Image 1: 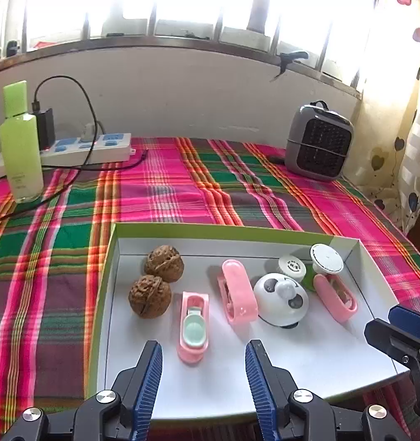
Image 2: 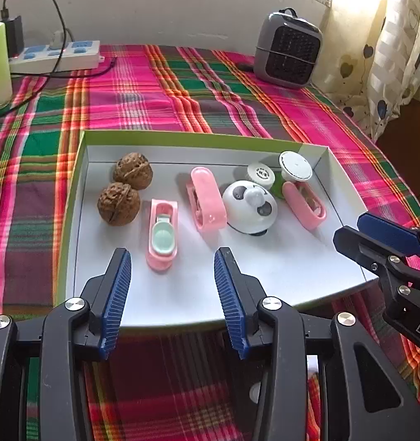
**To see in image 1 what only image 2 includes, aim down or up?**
Down.

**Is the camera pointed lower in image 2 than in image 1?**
Yes.

